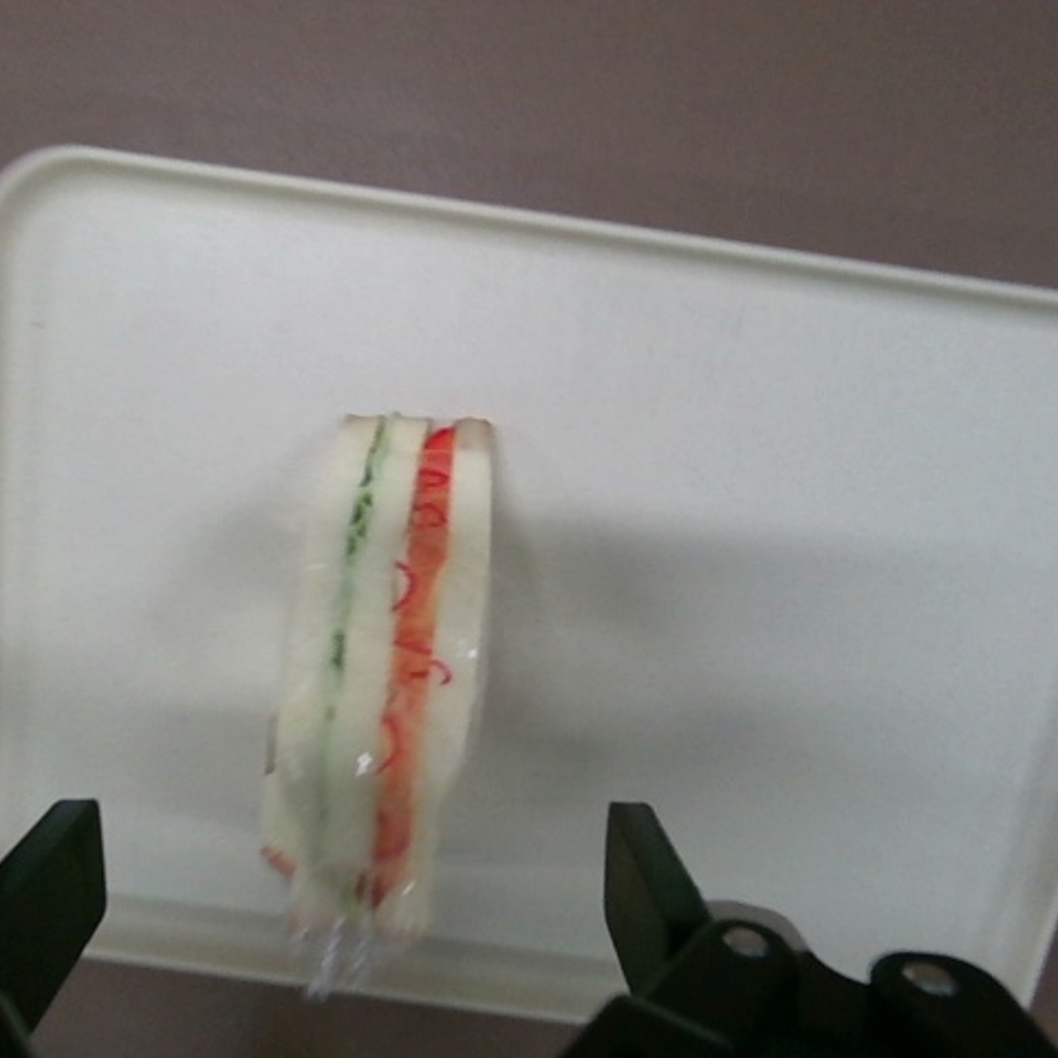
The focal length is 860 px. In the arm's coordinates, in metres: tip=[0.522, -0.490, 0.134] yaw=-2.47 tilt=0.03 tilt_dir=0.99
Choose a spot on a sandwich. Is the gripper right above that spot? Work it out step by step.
Sandwich: at (375, 686)
Going straight down, the gripper lands at: (377, 727)
Gap right in the image: about 0.000 m
Gap up in the image: about 0.009 m
Image right, in the arm's axes = (cos(yaw), sin(yaw)) = (cos(-2.47), sin(-2.47)) = (-0.783, -0.622)
Image up, in the arm's axes = (-sin(yaw), cos(yaw)) = (0.622, -0.783)
Move = gap right * image right + gap up * image up = 0.000 * (-0.783, -0.622) + 0.009 * (0.622, -0.783) = (0.006, -0.007) m
New position = tip + move = (0.522, -0.490) + (0.006, -0.007) = (0.528, -0.497) m
Length of the move = sqrt(0.006^2 + (-0.007)^2) = 0.009 m
Lined up (within 0.02 m)? 0.009 < 0.02, so yes
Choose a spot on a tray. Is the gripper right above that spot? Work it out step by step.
Tray: at (772, 441)
Going straight down, the gripper lands at: (377, 727)
Gap right in the image: about 0.122 m
Gap up in the image: about 0.063 m
Image right, in the arm's axes = (cos(yaw), sin(yaw)) = (cos(-2.47), sin(-2.47)) = (-0.783, -0.622)
Image up, in the arm's axes = (-sin(yaw), cos(yaw)) = (0.622, -0.783)
Move = gap right * image right + gap up * image up = 0.122 * (-0.783, -0.622) + 0.063 * (0.622, -0.783) = (-0.056, -0.125) m
New position = tip + move = (0.522, -0.490) + (-0.056, -0.125) = (0.466, -0.615) m
Length of the move = sqrt((-0.056)^2 + (-0.125)^2) = 0.137 m
Lined up (within 0.02 m)? 0.137 >= 0.02, so no
